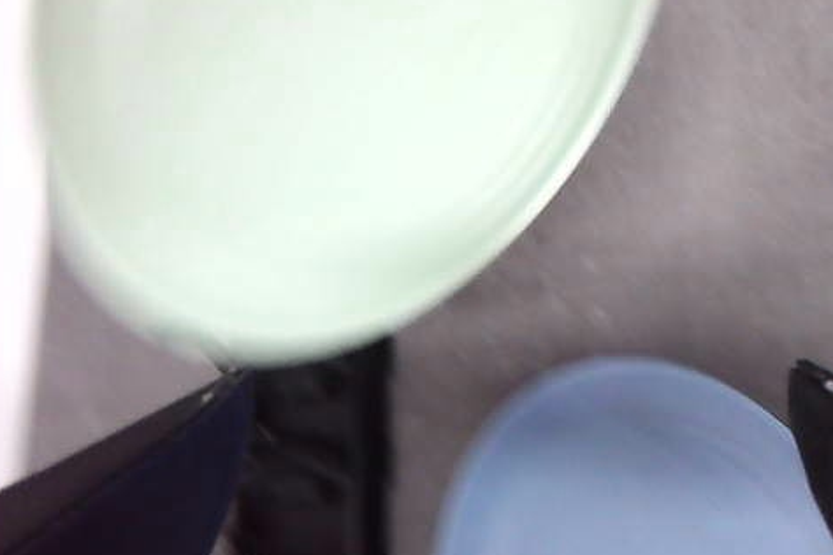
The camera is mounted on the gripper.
forward end effector travel left to the blue plate @ (651, 529): 157 millimetres
forward end effector travel left to the green plate @ (336, 72): 130 millimetres
fingertip-to-green plate @ (336, 72) lateral offset: left by 57 millimetres
TCP aim correction toward the blue plate @ (651, 529): right by 54 millimetres; down by 164 millimetres
the rack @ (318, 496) left-right relation to gripper: left
